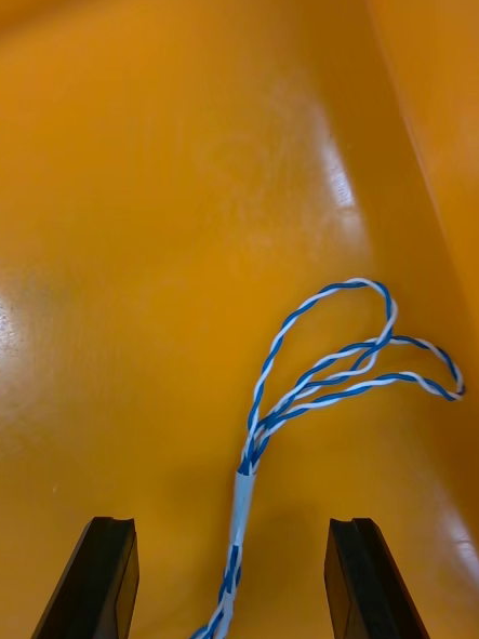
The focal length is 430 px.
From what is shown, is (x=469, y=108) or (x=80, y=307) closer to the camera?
(x=469, y=108)

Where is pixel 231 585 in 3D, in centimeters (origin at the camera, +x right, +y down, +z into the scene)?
(-0.2, 7.4, 11.7)

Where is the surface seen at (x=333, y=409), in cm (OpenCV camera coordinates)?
(2.6, 2.5, 11.9)

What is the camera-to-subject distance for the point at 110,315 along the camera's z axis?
116mm

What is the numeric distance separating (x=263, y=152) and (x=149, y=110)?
0.032 metres

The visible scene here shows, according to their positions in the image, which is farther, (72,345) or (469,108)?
(72,345)

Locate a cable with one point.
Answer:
[243, 494]

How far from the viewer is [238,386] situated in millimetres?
117

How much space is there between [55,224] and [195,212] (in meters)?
0.038

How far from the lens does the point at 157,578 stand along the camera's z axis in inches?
4.80

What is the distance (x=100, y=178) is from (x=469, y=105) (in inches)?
3.53

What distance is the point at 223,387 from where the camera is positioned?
0.117 meters

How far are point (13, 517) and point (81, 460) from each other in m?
0.027

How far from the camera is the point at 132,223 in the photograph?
0.113 metres

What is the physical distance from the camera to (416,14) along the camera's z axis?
0.098 m

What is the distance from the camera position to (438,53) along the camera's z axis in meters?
0.096

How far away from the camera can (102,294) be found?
0.378 feet
